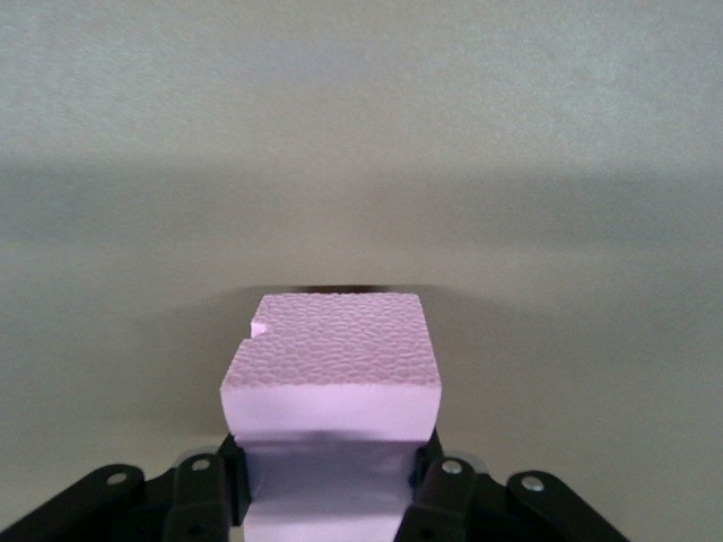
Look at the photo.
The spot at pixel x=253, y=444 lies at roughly 12.4cm from the camera.
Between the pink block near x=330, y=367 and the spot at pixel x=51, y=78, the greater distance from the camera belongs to the spot at pixel x=51, y=78.
